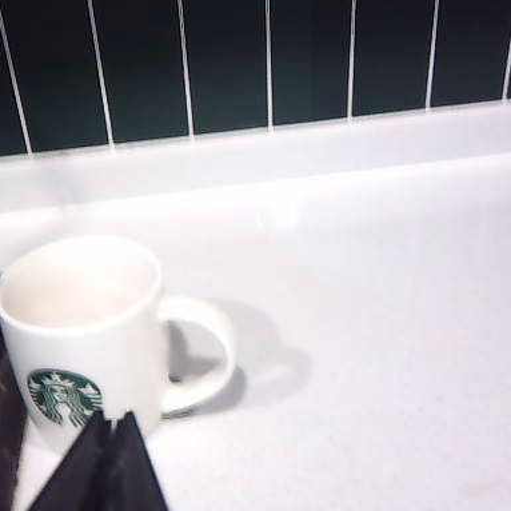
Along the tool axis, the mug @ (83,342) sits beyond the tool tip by 5.6 in.
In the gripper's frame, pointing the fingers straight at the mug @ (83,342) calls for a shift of 1.5 in to the left and 4.8 in down.
